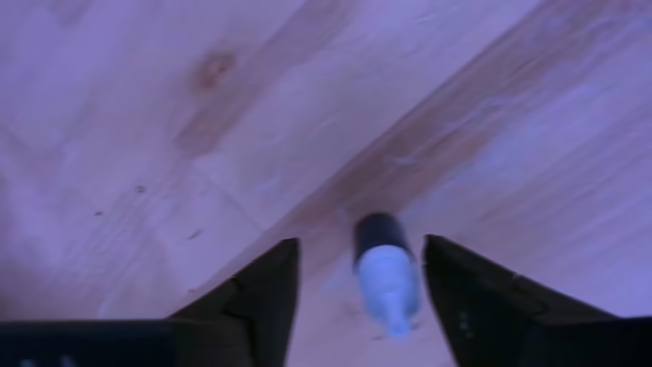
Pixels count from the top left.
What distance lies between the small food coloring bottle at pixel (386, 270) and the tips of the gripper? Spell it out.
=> Two centimetres
